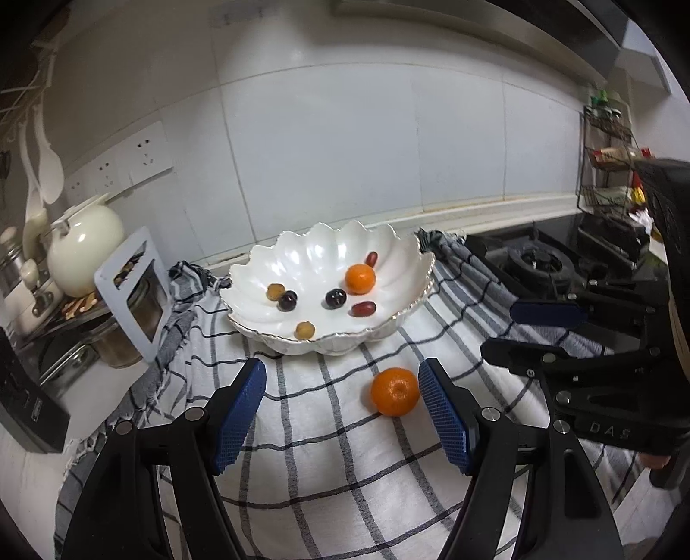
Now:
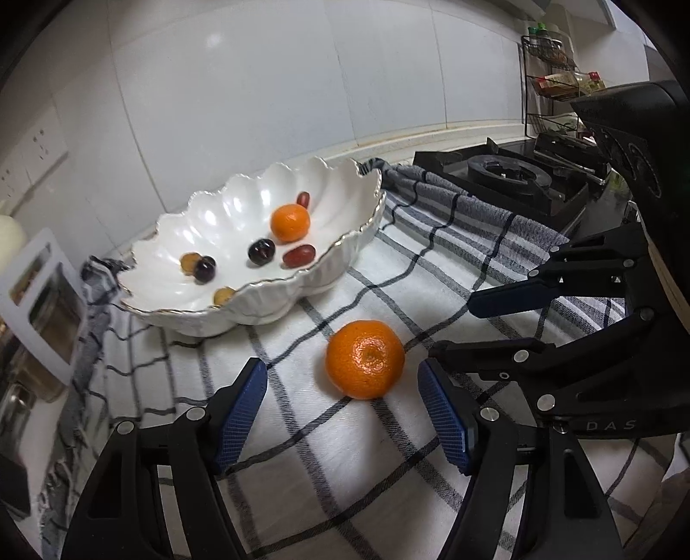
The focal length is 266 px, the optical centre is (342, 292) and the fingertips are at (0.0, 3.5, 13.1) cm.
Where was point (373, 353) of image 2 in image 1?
[400, 389]
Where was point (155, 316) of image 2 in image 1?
[255, 333]
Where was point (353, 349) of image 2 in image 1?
[389, 384]
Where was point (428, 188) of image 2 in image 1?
[469, 269]
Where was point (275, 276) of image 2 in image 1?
[350, 328]
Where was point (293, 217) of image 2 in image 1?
[363, 276]
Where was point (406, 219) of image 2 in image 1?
[447, 293]
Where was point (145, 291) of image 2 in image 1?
[240, 308]
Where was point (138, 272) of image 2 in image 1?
[234, 291]
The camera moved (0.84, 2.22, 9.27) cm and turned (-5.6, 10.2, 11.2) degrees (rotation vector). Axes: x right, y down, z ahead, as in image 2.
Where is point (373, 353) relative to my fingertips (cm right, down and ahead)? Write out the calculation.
Same point in image 1: (400, 389)
Lens distortion: small
Corrected for the turn = (400, 389) rotated by (5.6, -10.2, -11.2) degrees = (365, 351)
Shift in x = 365 - 373 = -8 px, too small to triangulate
Depth ≈ 13.9 cm
Right of the camera = (x - centre x) * depth / focal length = (373 - 342) * 13.9 / 266 = 1.6 cm
Down from the camera = (y - centre y) * depth / focal length = (353 - 292) * 13.9 / 266 = 3.2 cm
Offset = (right, down, depth) - fingertips = (1.6, 3.2, 13.9) - (0.0, 3.5, 13.1) = (1.6, -0.3, 0.8) cm
Is that point where the fingertips would close? maybe
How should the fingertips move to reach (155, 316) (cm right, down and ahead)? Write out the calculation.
Same point in image 1: (255, 333)
Lens distortion: too large to triangulate
Depth ≈ 14.2 cm
Right of the camera ≈ -12.2 cm
Down from the camera ≈ 1.6 cm
Offset = (right, down, depth) - fingertips = (-12.2, 1.6, 14.2) - (0.0, 3.5, 13.1) = (-12.2, -1.9, 1.1) cm
Is that point where the fingertips would close? no
